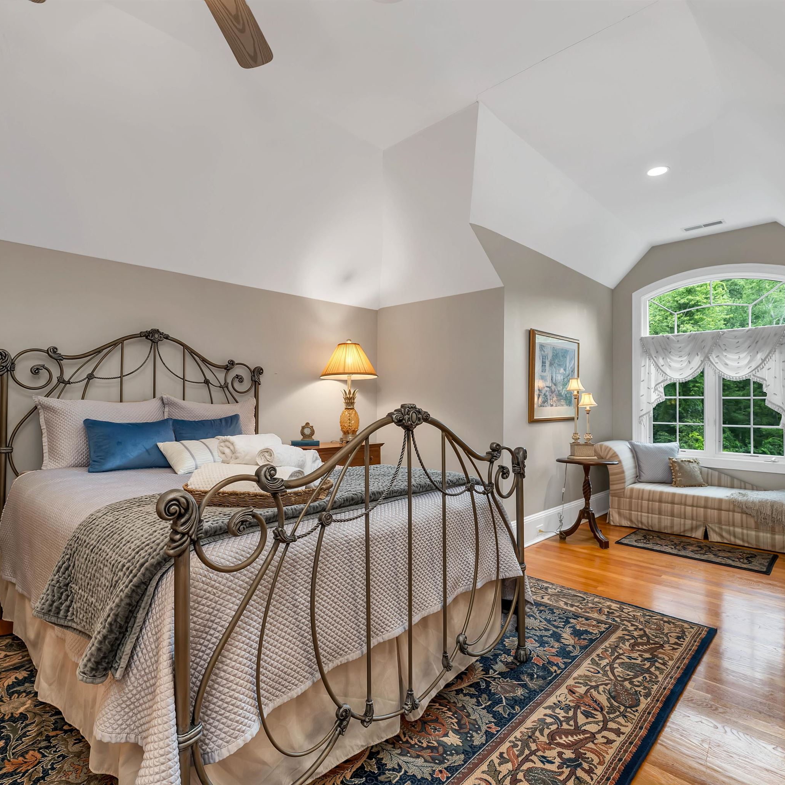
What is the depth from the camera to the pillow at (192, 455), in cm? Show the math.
Edges: (156, 445), (217, 440)
Physical size across the view: about 34.6 cm
Apparent size = sqrt((217 - 156)^2 + (445 - 440)^2) = 61 px
Focal length: about 460 px
Depth = focal length * physical size / apparent size = 460 * 34.6 / 61 = 260.9 cm
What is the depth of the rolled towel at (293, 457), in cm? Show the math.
Edges: (258, 451), (322, 464)
Physical size across the view: about 30.0 cm
Apparent size = sqrt((322 - 258)^2 + (464 - 451)^2) = 65 px
Depth = focal length * physical size / apparent size = 460 * 30.0 / 65 = 212.3 cm
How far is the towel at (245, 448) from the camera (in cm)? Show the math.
Edges: (217, 446), (282, 443)
Physical size across the view: about 30.8 cm
Apparent size = sqrt((282 - 217)^2 + (446 - 443)^2) = 65 px
Depth = focal length * physical size / apparent size = 460 * 30.8 / 65 = 218.0 cm
